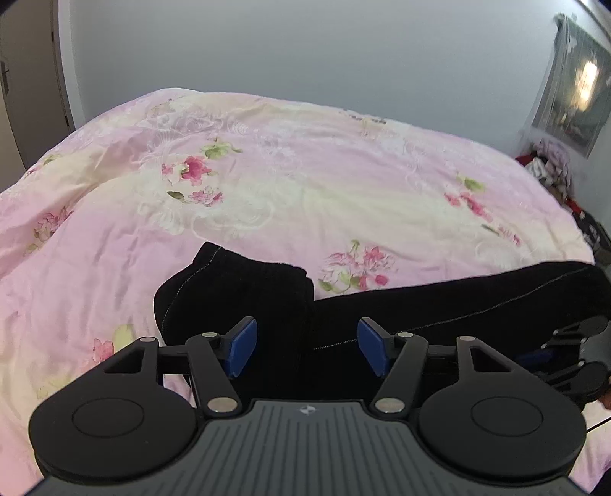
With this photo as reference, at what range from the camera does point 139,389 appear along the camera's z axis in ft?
0.194

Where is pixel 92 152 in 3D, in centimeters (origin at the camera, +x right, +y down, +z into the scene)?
(-45.8, -22.1, 45.1)

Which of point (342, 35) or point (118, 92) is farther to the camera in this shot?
point (118, 92)

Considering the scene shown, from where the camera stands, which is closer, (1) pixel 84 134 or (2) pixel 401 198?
(2) pixel 401 198

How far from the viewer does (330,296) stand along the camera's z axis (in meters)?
0.356

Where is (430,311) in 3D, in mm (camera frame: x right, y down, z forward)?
(159, 72, 335)

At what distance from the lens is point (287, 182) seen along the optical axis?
49.5cm

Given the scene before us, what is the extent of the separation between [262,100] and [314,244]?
1.773 feet

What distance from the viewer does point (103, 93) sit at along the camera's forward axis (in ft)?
5.588

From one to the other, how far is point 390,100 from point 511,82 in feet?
3.005

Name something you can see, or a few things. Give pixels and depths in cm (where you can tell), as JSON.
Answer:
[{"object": "pink flowered bedspread", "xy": [306, 172], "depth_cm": 52.3}, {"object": "door", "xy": [23, 95]}]

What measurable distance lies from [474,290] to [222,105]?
72.7cm

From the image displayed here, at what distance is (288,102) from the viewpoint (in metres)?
0.727

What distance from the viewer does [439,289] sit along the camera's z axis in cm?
36.1

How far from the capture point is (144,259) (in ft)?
1.162

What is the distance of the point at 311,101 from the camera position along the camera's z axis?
5.440 ft

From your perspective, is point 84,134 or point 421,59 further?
point 421,59

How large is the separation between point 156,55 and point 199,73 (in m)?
0.411
